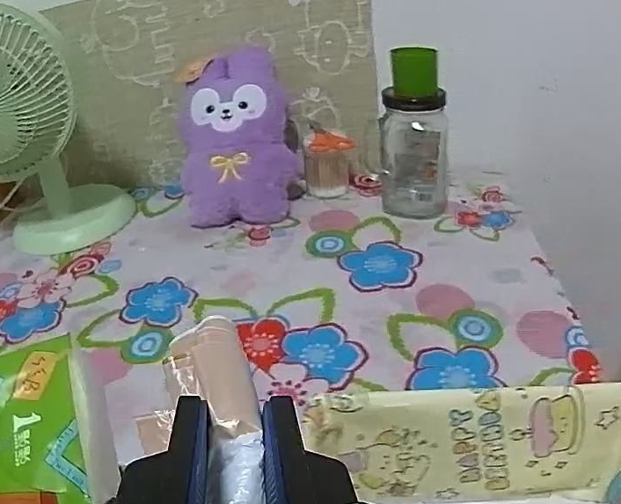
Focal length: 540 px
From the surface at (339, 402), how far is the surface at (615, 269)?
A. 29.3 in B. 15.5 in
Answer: A.
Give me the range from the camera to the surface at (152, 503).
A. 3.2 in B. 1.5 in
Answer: A.
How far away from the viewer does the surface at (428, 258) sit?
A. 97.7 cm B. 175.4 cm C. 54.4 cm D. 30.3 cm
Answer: C.
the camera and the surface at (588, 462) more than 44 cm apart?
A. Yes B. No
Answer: B.
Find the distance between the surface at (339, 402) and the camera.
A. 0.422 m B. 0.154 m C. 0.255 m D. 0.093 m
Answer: C.
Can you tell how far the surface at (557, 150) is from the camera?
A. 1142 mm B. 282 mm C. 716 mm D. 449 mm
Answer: C.
